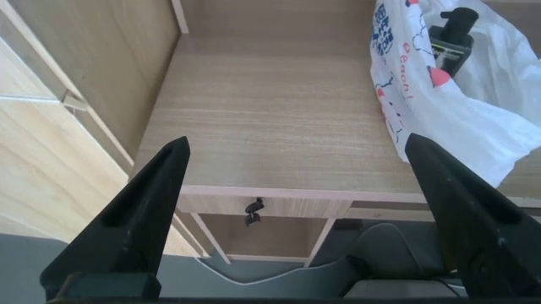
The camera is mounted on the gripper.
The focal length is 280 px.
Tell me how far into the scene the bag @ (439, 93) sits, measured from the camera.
It's 0.290 m away.
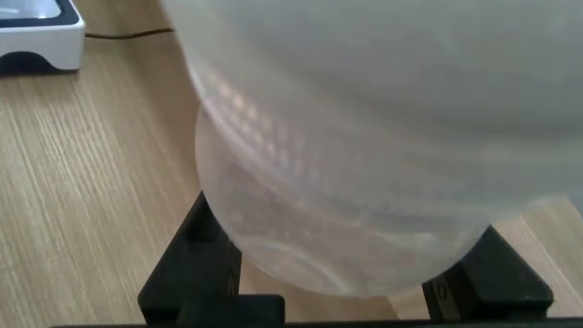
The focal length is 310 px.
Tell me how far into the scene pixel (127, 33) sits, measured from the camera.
It's 0.399 m away.
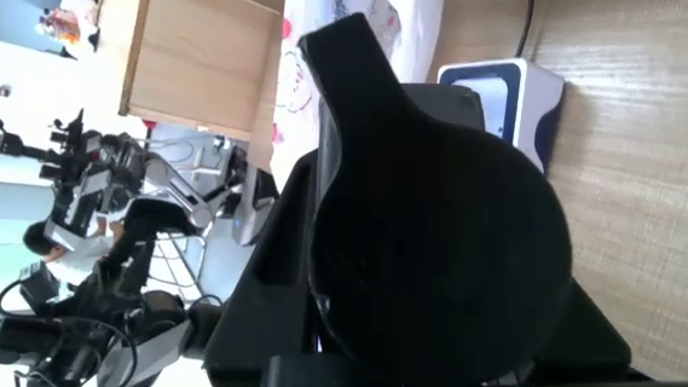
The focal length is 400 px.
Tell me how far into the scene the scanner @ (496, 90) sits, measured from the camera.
It's 0.320 m away.
